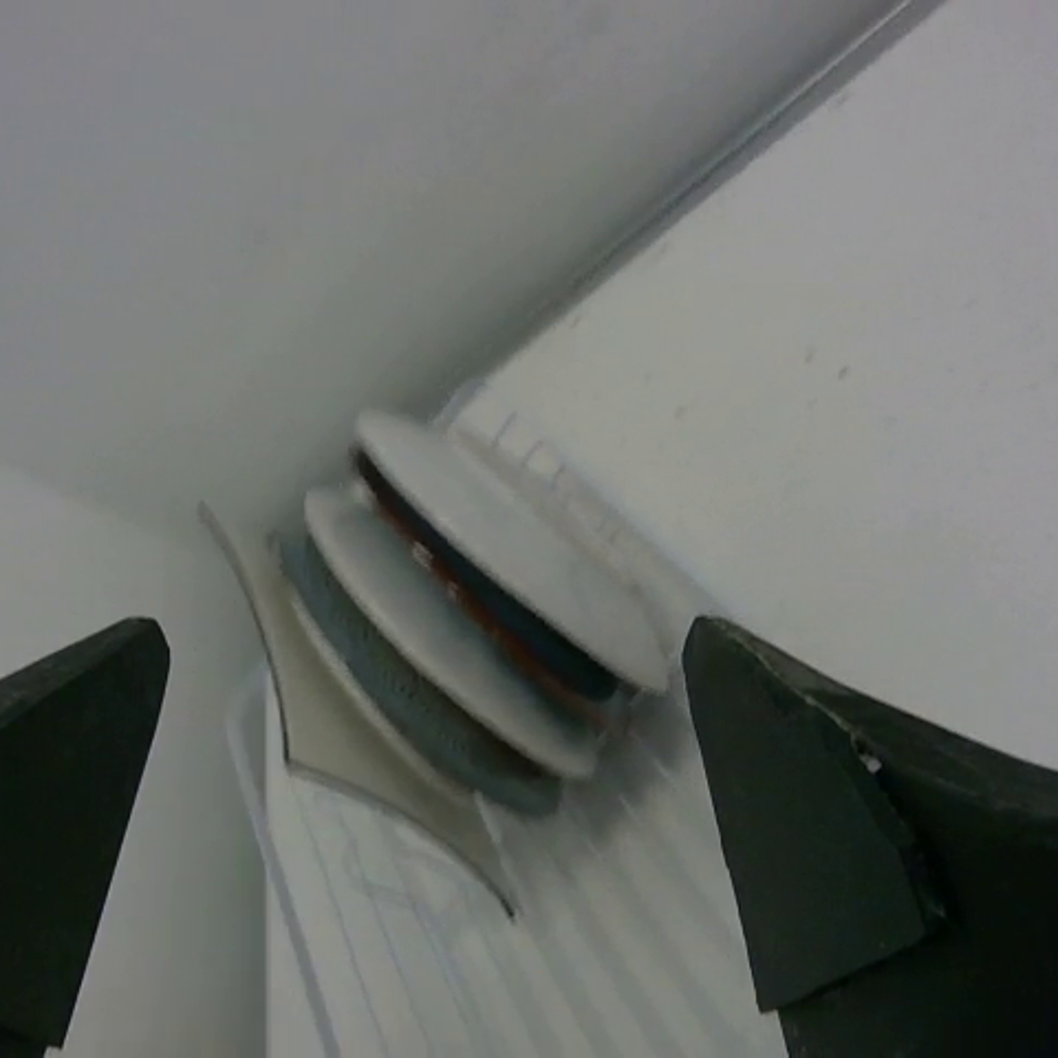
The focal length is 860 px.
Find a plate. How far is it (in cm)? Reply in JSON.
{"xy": [366, 556], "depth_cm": 40.1}
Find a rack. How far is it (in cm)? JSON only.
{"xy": [620, 957], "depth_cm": 45.5}
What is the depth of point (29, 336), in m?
0.720
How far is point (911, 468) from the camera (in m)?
0.444
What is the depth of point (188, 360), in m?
0.766
